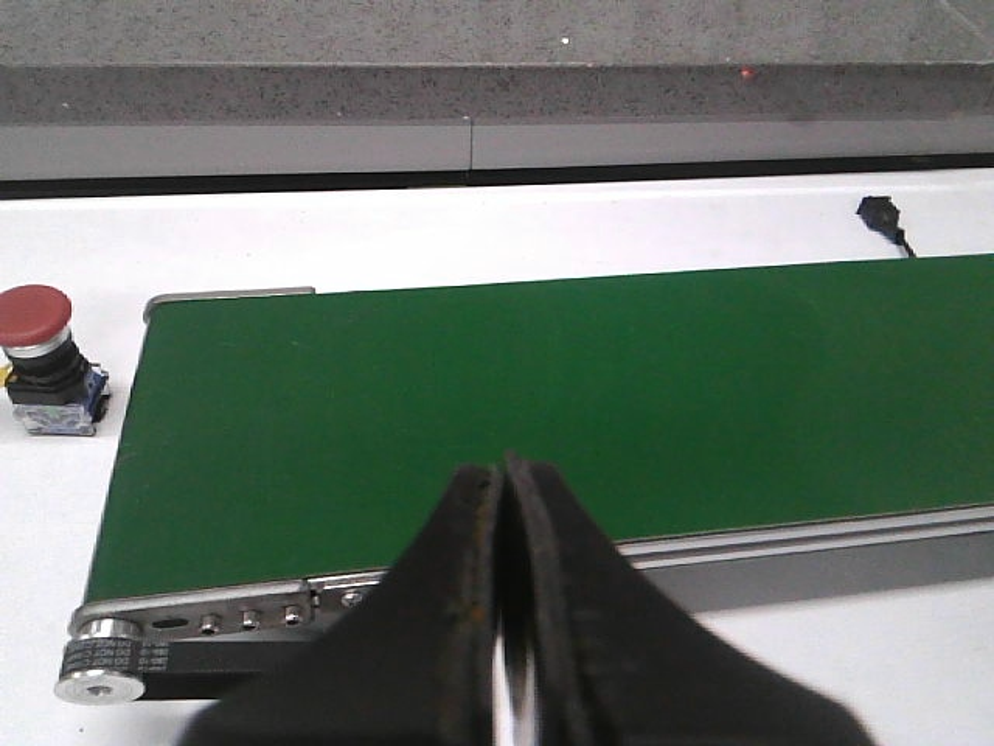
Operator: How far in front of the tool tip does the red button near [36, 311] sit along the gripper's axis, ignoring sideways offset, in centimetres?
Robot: 24.1 centimetres.
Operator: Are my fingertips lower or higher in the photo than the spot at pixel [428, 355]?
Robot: Lower.
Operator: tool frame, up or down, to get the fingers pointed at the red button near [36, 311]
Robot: Down.
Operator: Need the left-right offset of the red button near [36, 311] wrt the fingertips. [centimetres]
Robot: 20.7 centimetres to the left.
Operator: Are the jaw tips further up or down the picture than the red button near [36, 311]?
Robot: Down.
